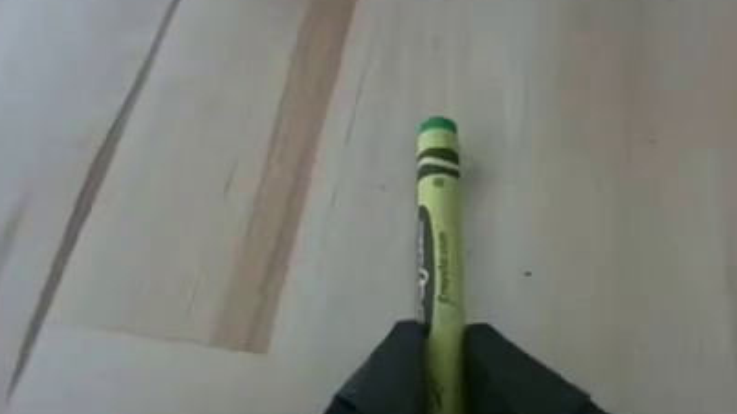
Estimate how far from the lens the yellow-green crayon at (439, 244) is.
The camera is 9.6 cm from the yellow-green crayon at (439, 244).
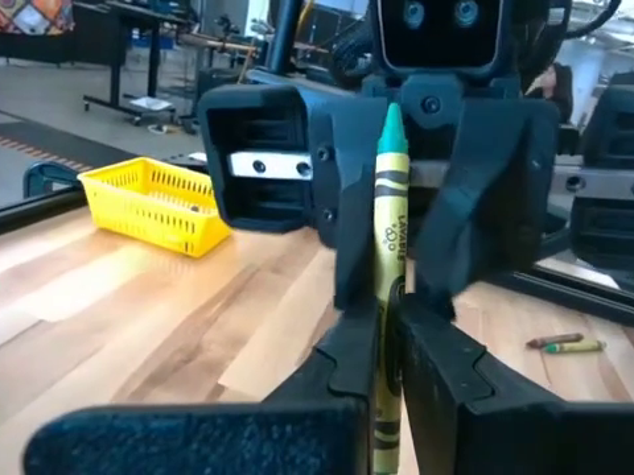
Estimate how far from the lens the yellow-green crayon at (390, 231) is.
The camera is 10.2 cm from the yellow-green crayon at (390, 231).
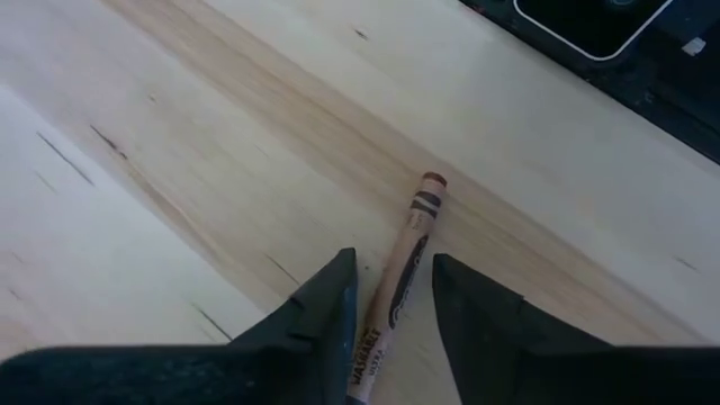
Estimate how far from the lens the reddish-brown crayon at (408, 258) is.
The camera is 9.2 cm from the reddish-brown crayon at (408, 258).
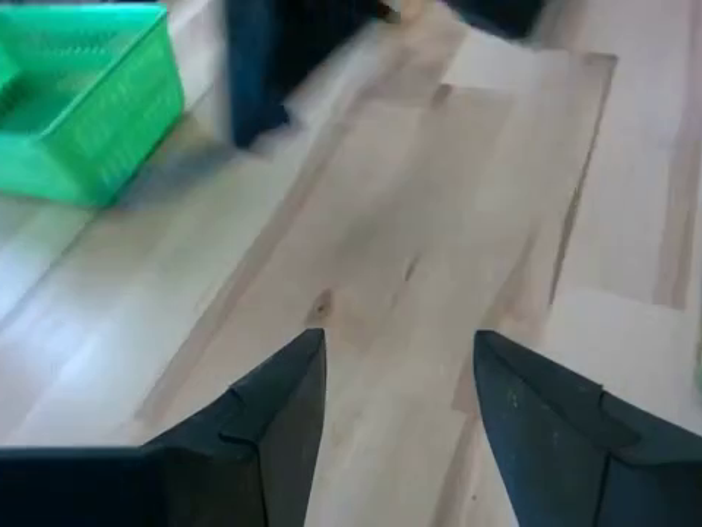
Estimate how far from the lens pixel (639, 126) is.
The camera is 22.1 cm from pixel (639, 126).
